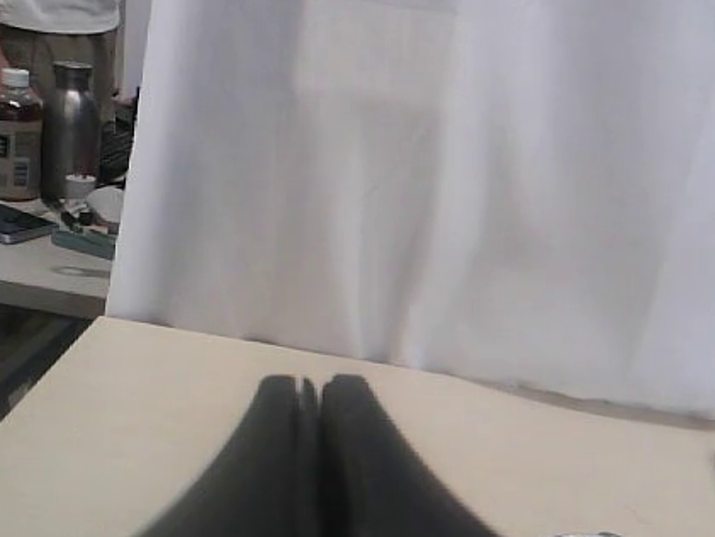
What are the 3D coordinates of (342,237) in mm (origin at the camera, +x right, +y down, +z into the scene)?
(-12, -26, 675)

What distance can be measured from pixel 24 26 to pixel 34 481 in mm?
952

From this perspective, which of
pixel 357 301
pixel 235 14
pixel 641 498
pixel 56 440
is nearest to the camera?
pixel 56 440

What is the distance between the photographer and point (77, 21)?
4.212ft

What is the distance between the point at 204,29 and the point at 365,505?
604 mm

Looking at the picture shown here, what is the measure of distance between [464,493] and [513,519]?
0.035 m

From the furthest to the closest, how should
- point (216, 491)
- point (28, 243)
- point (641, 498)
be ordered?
point (28, 243)
point (641, 498)
point (216, 491)

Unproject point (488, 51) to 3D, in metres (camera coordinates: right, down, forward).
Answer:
(0.096, -0.160, 0.619)

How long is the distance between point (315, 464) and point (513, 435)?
0.549 m

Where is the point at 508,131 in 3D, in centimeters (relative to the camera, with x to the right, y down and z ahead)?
(11.4, -10.4, 63.6)

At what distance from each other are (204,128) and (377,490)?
604 millimetres

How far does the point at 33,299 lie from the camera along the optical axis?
2.619 feet

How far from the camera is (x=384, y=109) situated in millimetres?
638

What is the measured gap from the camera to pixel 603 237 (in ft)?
2.143

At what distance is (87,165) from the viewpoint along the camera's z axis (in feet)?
3.523

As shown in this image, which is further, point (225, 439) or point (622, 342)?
point (622, 342)

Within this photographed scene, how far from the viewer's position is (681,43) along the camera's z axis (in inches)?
23.92

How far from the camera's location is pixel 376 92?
63.5cm

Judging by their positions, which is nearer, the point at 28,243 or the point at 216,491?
the point at 216,491

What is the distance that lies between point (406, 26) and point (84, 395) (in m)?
0.356

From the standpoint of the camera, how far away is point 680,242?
2.129 feet

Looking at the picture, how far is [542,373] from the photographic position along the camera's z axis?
69.4 centimetres

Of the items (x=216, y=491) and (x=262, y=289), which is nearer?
(x=216, y=491)
